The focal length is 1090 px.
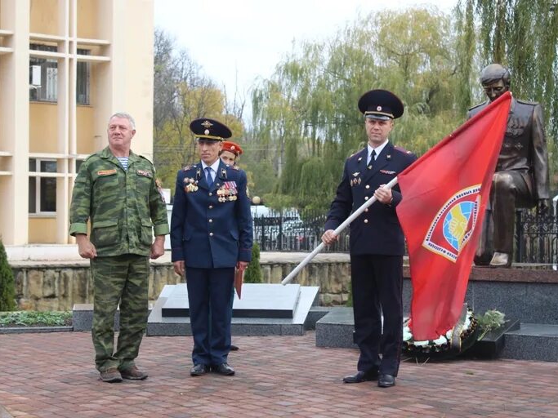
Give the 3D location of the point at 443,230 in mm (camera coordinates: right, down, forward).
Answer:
(1215, 160, 8077)

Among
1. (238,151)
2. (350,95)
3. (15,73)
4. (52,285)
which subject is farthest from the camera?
(350,95)

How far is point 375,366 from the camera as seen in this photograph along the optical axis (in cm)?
817

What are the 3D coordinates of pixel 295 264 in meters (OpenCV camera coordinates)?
(0.37, 1.26, 24.97)

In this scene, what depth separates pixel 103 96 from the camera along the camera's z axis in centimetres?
2757

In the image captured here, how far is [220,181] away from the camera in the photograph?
863cm

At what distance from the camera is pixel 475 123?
828 centimetres

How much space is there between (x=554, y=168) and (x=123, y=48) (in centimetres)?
1267

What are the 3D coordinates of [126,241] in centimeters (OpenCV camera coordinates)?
(-114, 24, 813)

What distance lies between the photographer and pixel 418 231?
26.3 feet

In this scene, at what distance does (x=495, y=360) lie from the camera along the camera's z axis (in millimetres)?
9597

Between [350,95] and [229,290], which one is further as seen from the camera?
[350,95]

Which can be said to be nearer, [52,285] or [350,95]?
[52,285]

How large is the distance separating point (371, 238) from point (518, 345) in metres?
2.34

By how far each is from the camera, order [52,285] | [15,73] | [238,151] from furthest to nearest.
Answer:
[15,73] → [52,285] → [238,151]

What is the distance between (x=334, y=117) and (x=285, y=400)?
1016 inches

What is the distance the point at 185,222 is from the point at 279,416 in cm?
238

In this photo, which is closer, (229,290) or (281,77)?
(229,290)

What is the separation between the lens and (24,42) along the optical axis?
25.7 metres

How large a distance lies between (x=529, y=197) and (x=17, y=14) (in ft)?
58.2

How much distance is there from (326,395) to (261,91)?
88.1ft

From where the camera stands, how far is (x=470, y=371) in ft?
29.1

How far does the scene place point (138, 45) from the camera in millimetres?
28292
